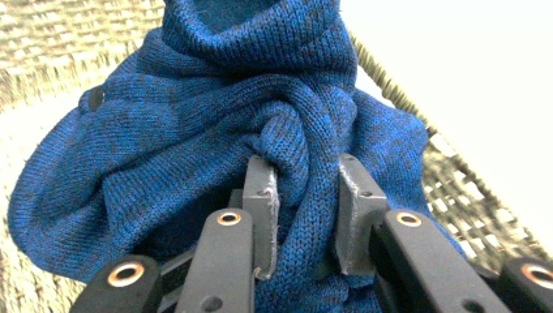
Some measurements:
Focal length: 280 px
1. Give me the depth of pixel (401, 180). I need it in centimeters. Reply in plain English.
About 12.9 cm from the camera.
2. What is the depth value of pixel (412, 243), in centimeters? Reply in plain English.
It's about 6.4 cm away.
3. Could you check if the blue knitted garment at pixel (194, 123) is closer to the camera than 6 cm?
no
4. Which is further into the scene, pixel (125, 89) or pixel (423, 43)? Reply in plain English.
The more distant is pixel (423, 43).
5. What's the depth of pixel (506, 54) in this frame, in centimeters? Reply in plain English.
Around 36.9 cm.
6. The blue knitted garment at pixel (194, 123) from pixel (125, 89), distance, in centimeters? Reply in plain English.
Straight line: 4.1 cm.
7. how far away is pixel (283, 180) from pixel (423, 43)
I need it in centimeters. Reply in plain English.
That's roughly 35.5 cm.
